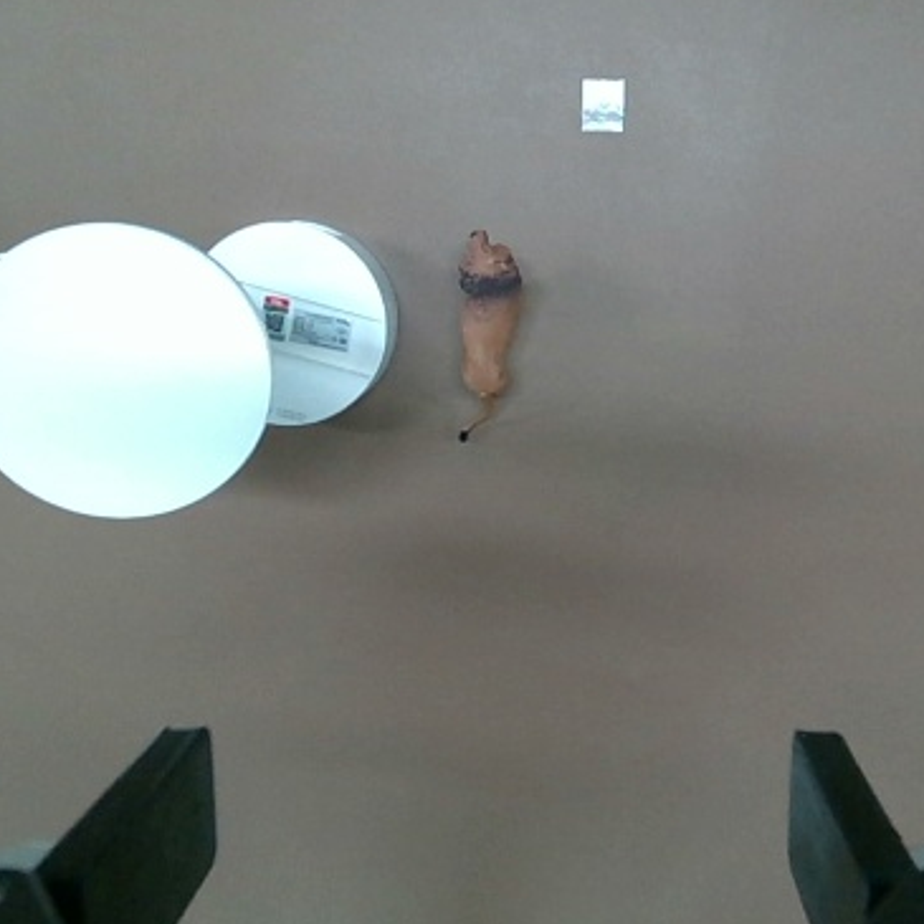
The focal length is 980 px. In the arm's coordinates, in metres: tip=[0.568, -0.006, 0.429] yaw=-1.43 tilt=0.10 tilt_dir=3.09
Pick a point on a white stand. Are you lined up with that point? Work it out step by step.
White stand: at (110, 365)
Where the gripper would land: (564, 353)
Gap right in the image ~ -0.168 m
Gap up in the image ~ 0.032 m
Image right, in the arm's axes = (cos(yaw), sin(yaw)) = (cos(-1.43), sin(-1.43)) = (0.140, -0.990)
Image up, in the arm's axes = (-sin(yaw), cos(yaw)) = (0.990, 0.140)
Move = gap right * image right + gap up * image up = -0.168 * (0.140, -0.990) + 0.032 * (0.990, 0.140) = (0.008, 0.171) m
Target = tip + move = (0.568, -0.006) + (0.008, 0.171) = (0.576, 0.165) m
Length of the move = sqrt(0.008**2 + 0.171**2) = 0.171 m
Lined up (within 0.02 m)? 0.171 >= 0.02, so no
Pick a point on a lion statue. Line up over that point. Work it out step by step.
Lion statue: at (484, 325)
Where the gripper would land: (564, 353)
Gap right in the image ~ -0.041 m
Gap up in the image ~ 0.025 m
Image right, in the arm's axes = (cos(yaw), sin(yaw)) = (cos(-1.43), sin(-1.43)) = (0.140, -0.990)
Image up, in the arm's axes = (-sin(yaw), cos(yaw)) = (0.990, 0.140)
Move = gap right * image right + gap up * image up = -0.041 * (0.140, -0.990) + 0.025 * (0.990, 0.140) = (0.019, 0.044) m
Target = tip + move = (0.568, -0.006) + (0.019, 0.044) = (0.587, 0.038) m
Length of the move = sqrt(0.019**2 + 0.044**2) = 0.048 m
Lined up before the move (within 0.02 m)? 0.048 >= 0.02, so no
